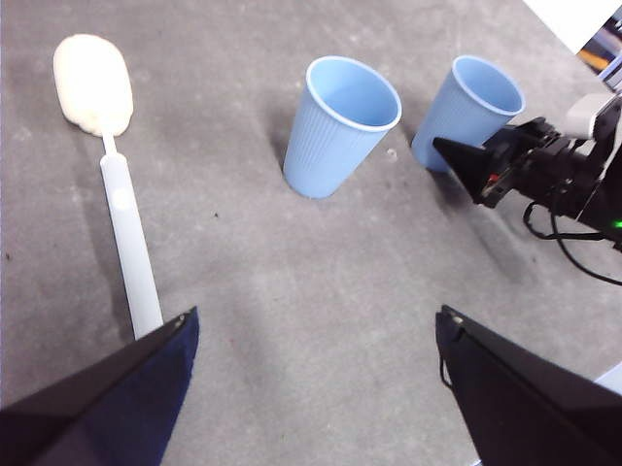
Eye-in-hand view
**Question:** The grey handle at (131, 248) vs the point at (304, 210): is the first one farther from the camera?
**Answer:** nope

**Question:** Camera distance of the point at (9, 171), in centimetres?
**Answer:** 32.2 centimetres

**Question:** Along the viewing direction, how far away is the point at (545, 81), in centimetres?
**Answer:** 75.7 centimetres

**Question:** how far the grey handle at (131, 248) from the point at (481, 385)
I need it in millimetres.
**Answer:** 262 millimetres

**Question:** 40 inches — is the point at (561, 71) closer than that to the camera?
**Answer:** yep

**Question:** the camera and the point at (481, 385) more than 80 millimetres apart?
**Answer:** yep

